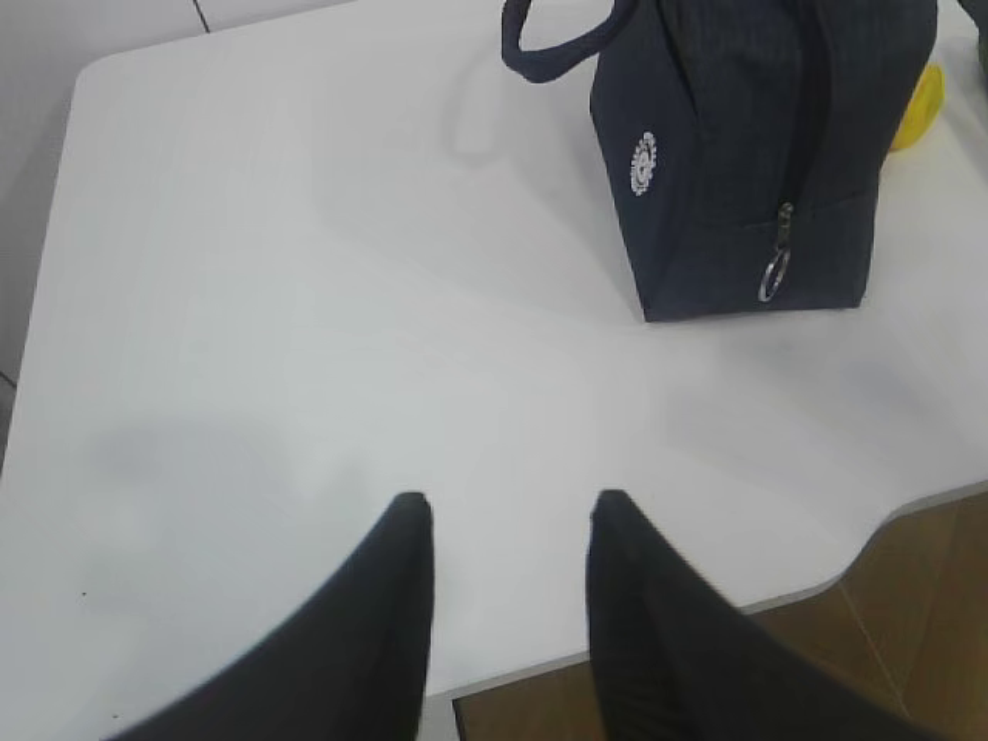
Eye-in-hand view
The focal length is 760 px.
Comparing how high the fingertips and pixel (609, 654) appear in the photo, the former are higher.
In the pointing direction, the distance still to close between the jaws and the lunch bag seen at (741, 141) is 26.8 centimetres.
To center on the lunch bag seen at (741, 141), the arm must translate right.
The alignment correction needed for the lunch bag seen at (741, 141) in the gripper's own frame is 11.1 centimetres right and 3.7 centimetres up.
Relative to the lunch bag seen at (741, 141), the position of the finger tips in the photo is lower.
